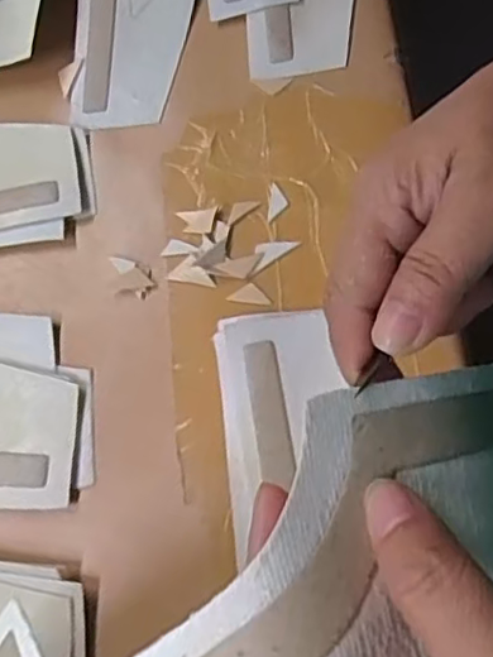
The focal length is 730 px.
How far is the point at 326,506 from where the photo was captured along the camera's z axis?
0.658 feet

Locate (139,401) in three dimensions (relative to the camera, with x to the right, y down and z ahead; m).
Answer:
(-0.048, 0.029, 0.357)

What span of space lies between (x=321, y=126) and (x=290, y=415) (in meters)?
0.141

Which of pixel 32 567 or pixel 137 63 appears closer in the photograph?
pixel 32 567

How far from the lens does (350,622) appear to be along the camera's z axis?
0.191m

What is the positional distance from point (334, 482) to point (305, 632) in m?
0.033

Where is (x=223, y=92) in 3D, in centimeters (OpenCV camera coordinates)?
(-1.3, -12.5, 37.5)

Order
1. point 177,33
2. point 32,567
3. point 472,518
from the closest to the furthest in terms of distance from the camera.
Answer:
point 472,518, point 32,567, point 177,33

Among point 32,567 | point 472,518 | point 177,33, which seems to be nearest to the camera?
point 472,518

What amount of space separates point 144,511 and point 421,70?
65.9 centimetres

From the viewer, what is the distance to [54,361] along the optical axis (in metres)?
0.363

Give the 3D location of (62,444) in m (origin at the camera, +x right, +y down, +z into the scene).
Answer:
(-0.080, 0.047, 0.353)

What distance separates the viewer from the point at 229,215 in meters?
0.359

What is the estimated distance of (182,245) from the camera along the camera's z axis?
0.362 m

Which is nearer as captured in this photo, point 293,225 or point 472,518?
point 472,518

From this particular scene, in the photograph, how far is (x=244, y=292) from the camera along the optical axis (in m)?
0.354

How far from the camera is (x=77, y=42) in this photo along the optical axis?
0.383m

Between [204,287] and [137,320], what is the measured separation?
0.115 ft

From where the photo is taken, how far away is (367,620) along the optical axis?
0.193 m

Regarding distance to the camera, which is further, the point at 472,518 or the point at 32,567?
the point at 32,567

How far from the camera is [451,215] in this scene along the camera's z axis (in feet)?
0.639

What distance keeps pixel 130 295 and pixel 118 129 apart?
0.091 metres

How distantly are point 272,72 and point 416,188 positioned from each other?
0.635ft
